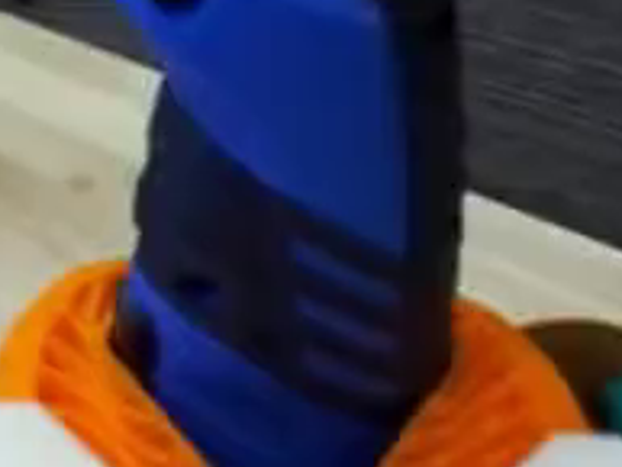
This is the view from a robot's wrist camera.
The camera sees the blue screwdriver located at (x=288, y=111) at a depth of 6.4 inches.
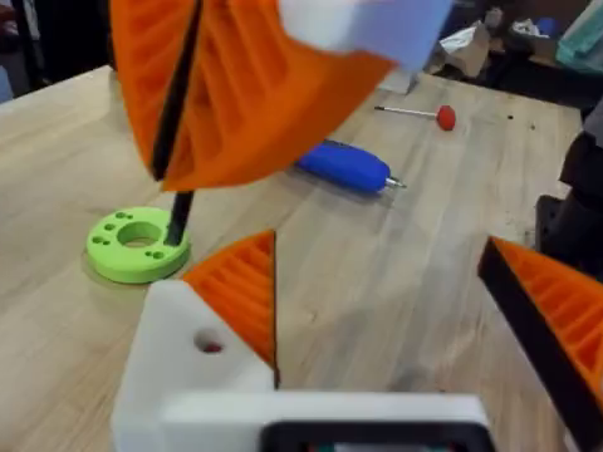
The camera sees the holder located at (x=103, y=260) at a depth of 14.5 inches.
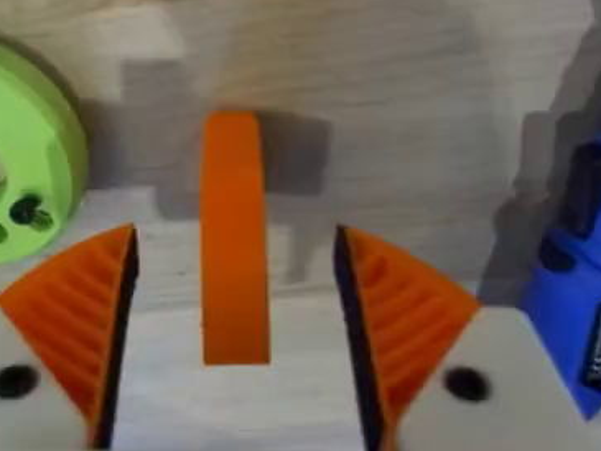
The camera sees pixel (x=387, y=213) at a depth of 10.0 inches.
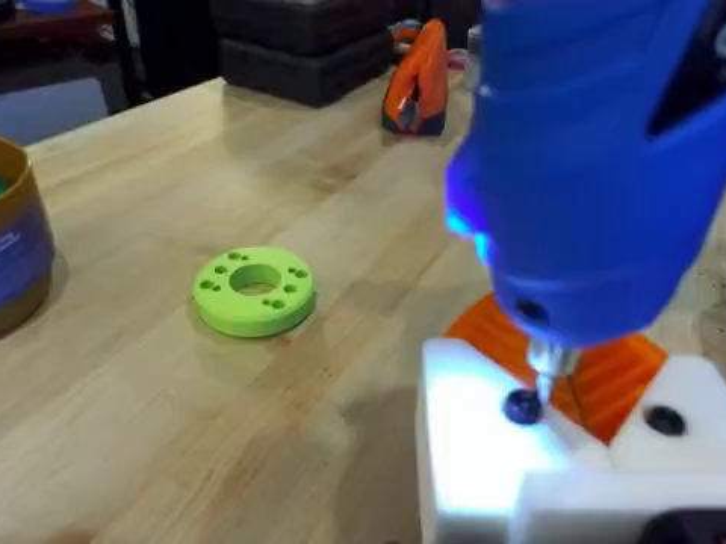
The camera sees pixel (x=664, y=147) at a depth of 3.0 inches.
